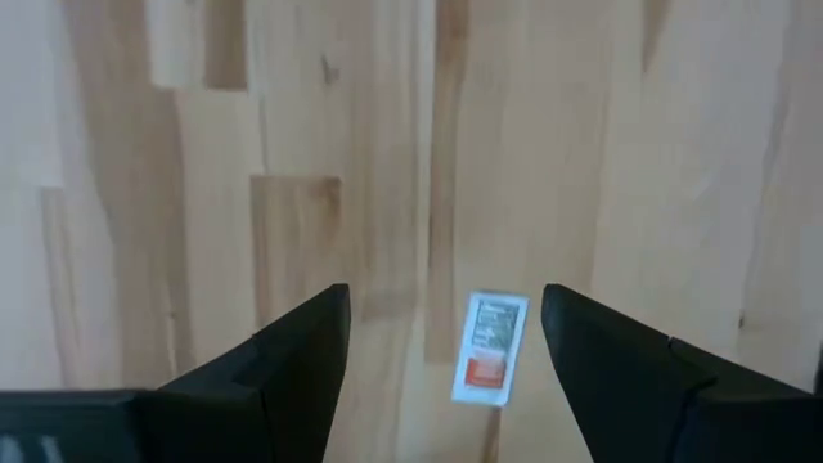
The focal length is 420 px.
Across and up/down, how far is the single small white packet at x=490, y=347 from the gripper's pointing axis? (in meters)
Go 0.031 meters right and 0.079 meters down.

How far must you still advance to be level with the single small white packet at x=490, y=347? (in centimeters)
Something like 9.4 centimeters.

